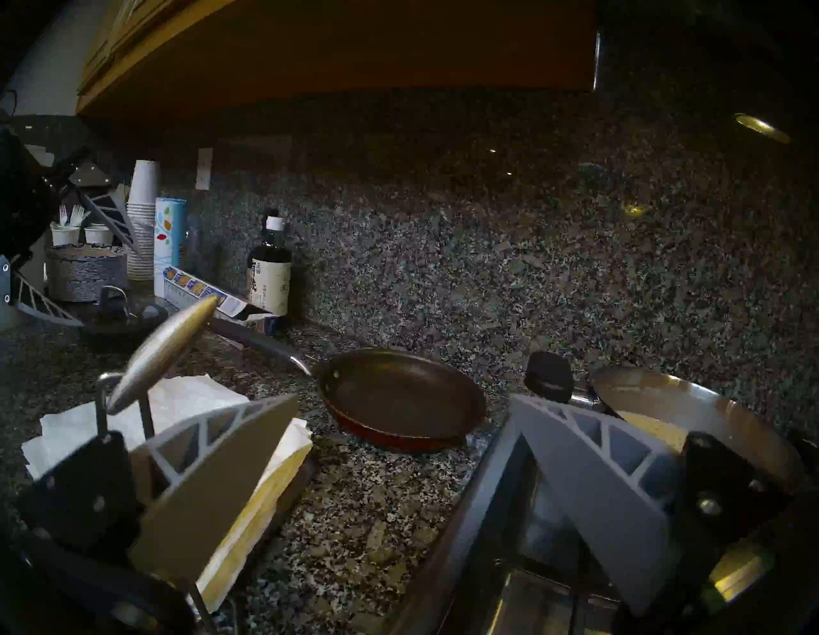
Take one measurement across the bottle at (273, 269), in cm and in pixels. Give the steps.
Real size: about 7.5 cm
Edge pixels: (248, 267), (290, 271)
Size in pixels = sqrt((290 - 248)^2 + (271 - 267)^2) = 42 px
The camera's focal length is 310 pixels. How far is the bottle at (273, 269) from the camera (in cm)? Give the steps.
Depth = focal length * real size / size in pixels = 310 * 7.5 / 42 = 55.4 cm
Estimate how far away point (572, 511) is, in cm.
7.2
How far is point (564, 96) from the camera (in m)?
0.373
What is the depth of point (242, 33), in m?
0.345
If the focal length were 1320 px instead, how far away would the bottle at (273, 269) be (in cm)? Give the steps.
Depth = focal length * real size / size in pixels = 1320 * 7.5 / 42 = 235.7 cm
